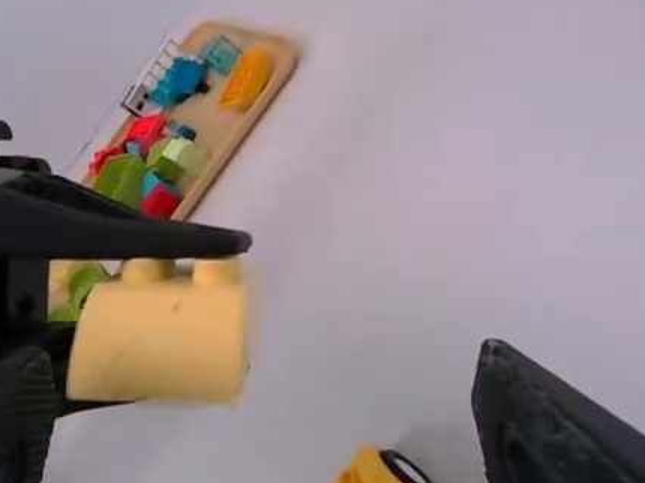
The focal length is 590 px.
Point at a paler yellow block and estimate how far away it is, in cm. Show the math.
Pixel: (156, 336)
Edge pixels: (157, 261), (157, 398)
Size in pixels = 398 − 261 = 137 px
Actual size ≈ 2.8 cm
Distance = focal length × actual size ÷ size in pixels = 590 × 2.8 ÷ 137 = 12.1 cm
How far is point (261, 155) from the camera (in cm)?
49.6
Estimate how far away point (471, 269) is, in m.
0.297
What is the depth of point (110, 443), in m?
0.433
